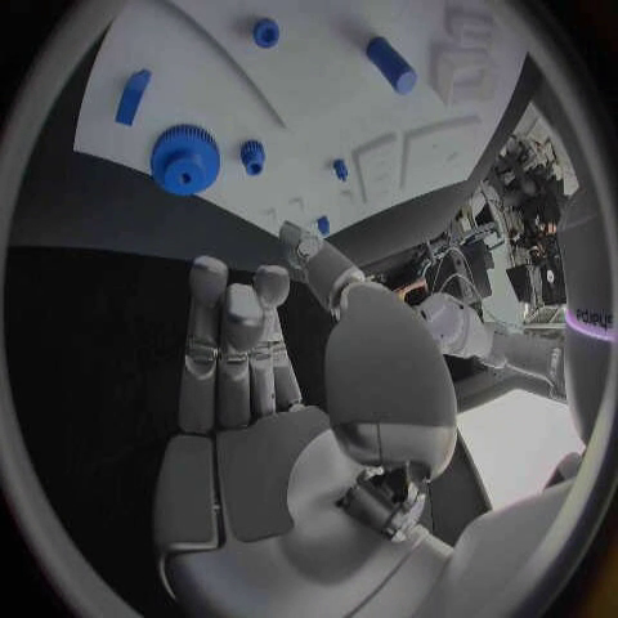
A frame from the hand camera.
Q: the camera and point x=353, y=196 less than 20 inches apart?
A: yes
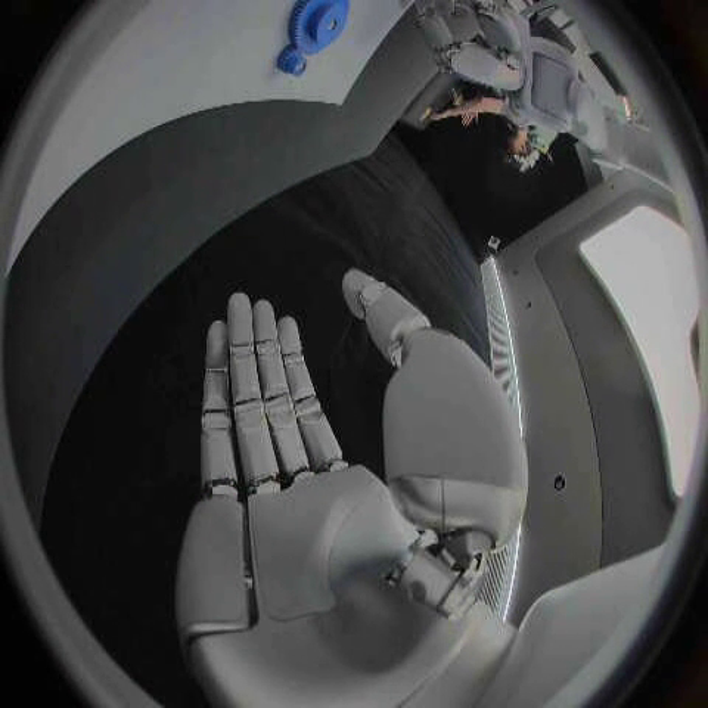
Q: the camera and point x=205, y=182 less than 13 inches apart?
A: yes
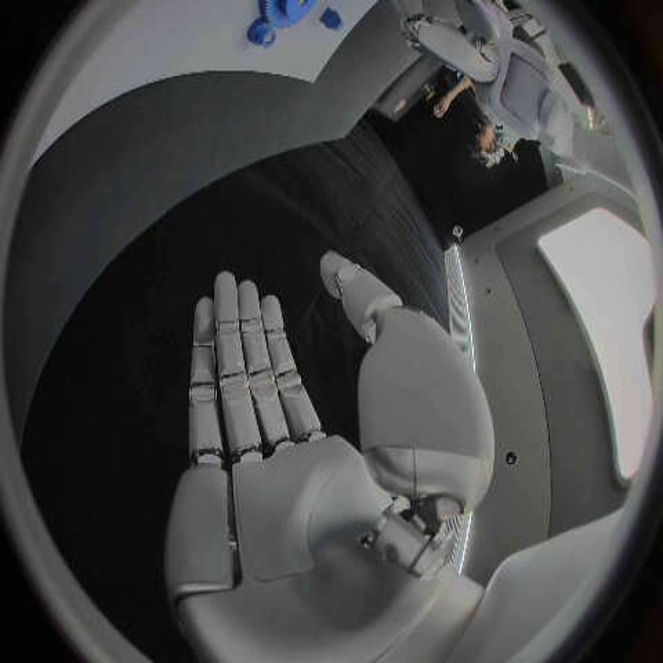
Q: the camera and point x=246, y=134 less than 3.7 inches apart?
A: no
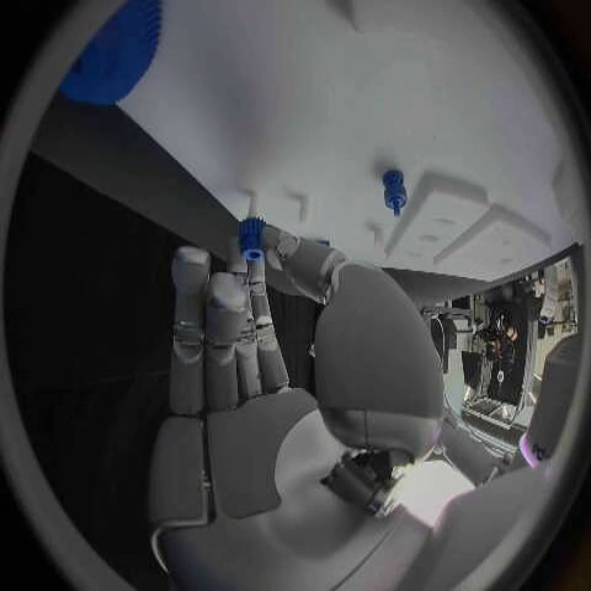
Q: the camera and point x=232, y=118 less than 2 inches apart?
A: no
